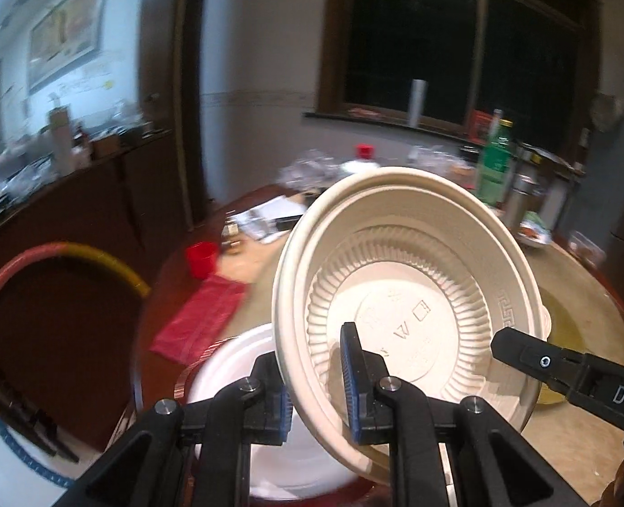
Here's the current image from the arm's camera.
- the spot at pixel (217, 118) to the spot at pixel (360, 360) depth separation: 150.4 cm
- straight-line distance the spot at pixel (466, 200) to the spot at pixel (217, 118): 183.1 cm
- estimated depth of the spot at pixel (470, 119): 133.6 cm
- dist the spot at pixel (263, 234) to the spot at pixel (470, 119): 151.1 cm
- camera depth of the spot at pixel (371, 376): 8.1 cm
